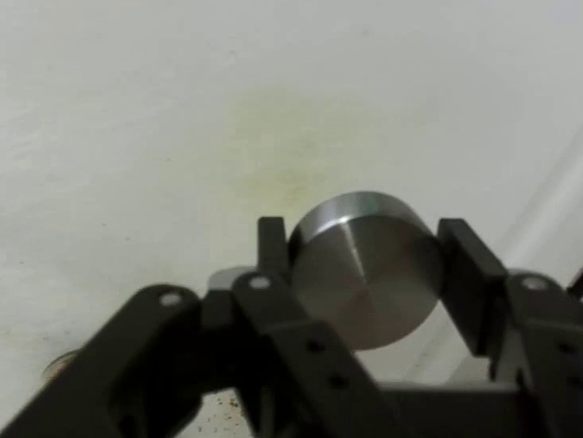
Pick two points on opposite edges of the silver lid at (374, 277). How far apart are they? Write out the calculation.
True span ≈ 4.3 cm
Edge pixels: (315, 206), (416, 328)
Apparent span = √((416 − 315)² + (328 − 206)²) = 158 px
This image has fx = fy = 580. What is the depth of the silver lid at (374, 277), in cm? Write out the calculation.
Depth = focal length × true span / apparent span = 580 × 4.3 / 158 = 15.8 cm
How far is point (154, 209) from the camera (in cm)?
20.8
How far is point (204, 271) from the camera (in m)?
0.221
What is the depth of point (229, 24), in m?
0.183
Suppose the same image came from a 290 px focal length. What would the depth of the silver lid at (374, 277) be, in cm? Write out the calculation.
Depth = focal length × true span / apparent span = 290 × 4.3 / 158 = 7.9 cm
